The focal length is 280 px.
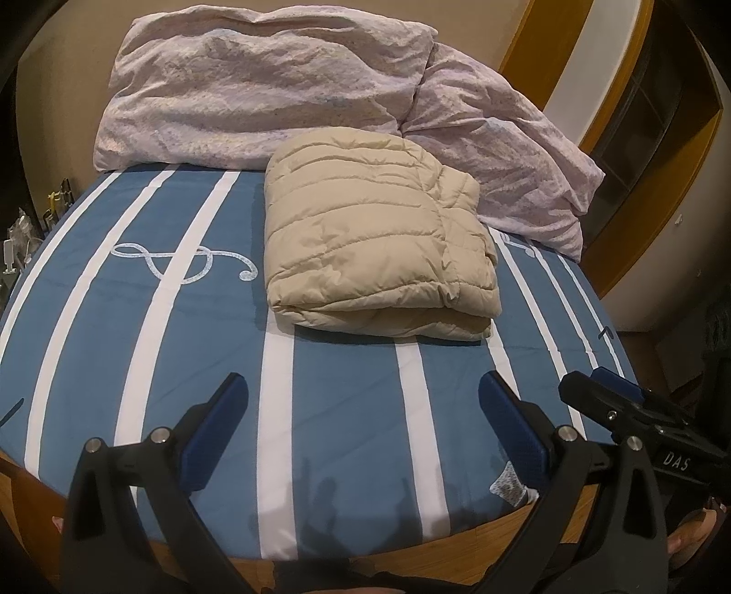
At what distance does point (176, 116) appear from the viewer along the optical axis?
1.156 feet

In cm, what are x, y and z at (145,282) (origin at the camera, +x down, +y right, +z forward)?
(-1.9, -22.2, 23.0)

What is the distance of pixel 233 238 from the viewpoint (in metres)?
0.306

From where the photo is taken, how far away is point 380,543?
145mm

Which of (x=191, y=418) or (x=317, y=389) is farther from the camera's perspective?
(x=317, y=389)

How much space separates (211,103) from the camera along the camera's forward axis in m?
0.361

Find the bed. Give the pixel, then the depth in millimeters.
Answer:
[347,439], 197 millimeters

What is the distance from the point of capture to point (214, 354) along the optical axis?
0.693 ft

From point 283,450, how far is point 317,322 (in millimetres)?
108

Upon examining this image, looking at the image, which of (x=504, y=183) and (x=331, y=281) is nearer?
(x=331, y=281)

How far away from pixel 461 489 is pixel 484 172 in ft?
1.669

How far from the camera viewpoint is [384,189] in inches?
10.56

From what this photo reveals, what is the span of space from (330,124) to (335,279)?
35.4 centimetres

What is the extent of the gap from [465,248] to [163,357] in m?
0.297

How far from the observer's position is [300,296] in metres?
0.223

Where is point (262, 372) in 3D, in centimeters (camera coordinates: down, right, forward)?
(5.8, -8.0, 21.4)

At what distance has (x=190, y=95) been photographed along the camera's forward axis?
34.3 cm

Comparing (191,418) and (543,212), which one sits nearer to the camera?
(191,418)
